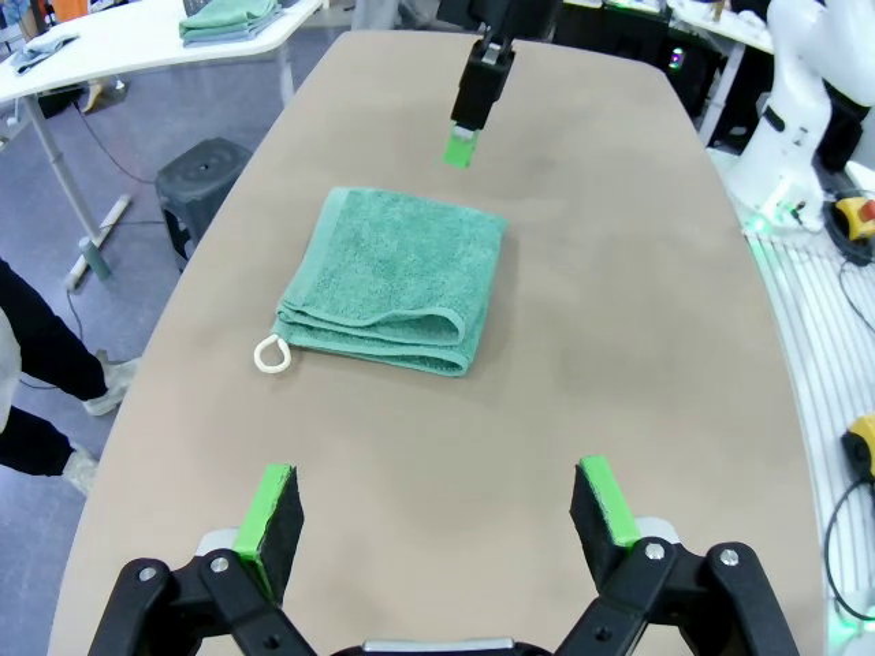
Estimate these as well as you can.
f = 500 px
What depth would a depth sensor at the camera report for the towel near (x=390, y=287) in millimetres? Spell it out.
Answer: Four hundred twenty millimetres.
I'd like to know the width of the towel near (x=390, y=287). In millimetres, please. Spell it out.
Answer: One hundred seventy-two millimetres.
